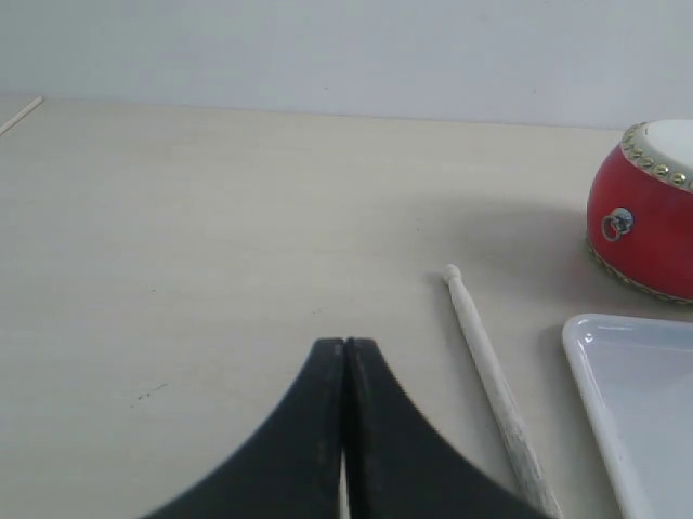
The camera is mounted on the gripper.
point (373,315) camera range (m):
0.388
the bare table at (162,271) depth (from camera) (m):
0.415
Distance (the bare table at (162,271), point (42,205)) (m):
0.155
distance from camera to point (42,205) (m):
0.481
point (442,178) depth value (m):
0.569
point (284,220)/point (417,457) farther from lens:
point (284,220)
